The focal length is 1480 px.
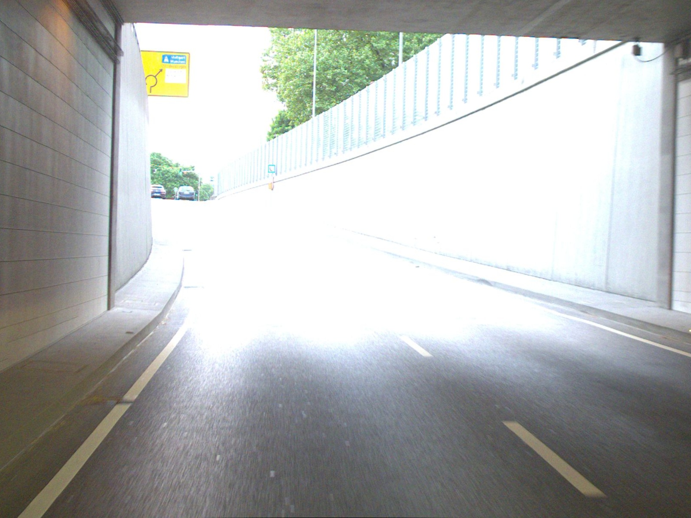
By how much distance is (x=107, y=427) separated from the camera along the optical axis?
11292 mm

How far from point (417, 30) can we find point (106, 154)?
5717 mm

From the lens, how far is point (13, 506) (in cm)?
816

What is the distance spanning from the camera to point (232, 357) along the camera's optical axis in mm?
17342

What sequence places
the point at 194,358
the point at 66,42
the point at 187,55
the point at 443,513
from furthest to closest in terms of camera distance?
1. the point at 187,55
2. the point at 194,358
3. the point at 66,42
4. the point at 443,513

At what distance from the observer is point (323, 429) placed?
37.0ft

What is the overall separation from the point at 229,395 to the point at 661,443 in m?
4.42

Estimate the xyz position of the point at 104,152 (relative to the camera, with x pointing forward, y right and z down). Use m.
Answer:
(20.09, -3.28, -1.44)

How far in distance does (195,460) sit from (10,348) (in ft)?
13.1

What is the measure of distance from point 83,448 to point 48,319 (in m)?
5.23

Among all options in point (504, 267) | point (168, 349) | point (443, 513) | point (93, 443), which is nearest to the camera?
point (443, 513)

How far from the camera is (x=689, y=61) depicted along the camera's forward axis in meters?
23.6

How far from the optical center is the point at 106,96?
20.1m

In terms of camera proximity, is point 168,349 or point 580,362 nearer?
point 580,362

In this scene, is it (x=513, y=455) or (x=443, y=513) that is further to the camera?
(x=513, y=455)

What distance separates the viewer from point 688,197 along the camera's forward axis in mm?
23416

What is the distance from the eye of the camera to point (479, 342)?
19.4 meters

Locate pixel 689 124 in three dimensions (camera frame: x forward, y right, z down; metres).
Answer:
(23.46, 5.44, -2.12)

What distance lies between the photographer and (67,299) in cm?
1673

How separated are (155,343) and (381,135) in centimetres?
4948

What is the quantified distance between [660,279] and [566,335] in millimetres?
4582

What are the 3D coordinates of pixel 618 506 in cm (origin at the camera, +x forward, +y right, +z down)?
(823, 151, 136)

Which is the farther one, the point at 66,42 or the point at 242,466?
the point at 66,42
